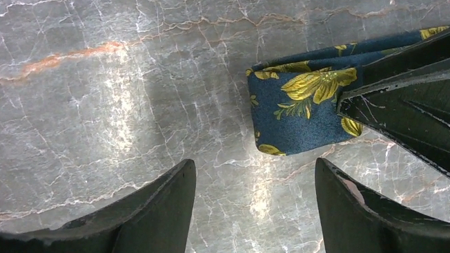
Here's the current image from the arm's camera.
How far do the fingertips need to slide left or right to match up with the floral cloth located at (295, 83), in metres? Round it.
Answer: 0.02 m right.
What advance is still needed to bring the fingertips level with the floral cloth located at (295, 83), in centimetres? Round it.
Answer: Roughly 3 cm.
